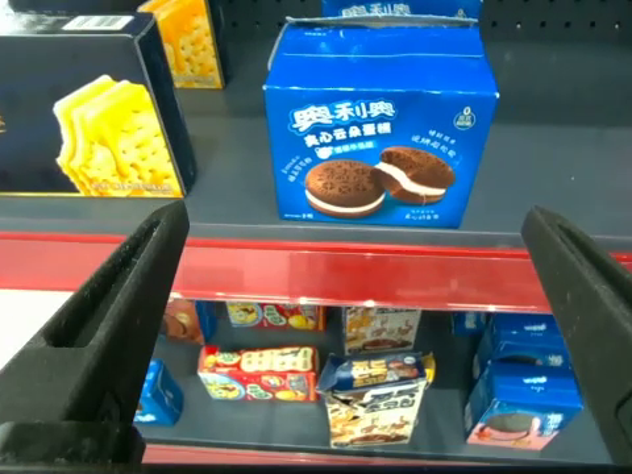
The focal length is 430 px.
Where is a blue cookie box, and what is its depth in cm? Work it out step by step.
Location: (161, 396)
Edges: (154, 424), (169, 371)
Span in the image = sqrt((169 - 154)^2 + (424 - 371)^2) = 55 px
Actual span ≈ 7.4 cm
Depth = focal length * actual span / span in the image = 430 * 7.4 / 55 = 57.9 cm
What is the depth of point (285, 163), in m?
0.24
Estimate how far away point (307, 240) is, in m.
0.26
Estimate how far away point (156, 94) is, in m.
0.24
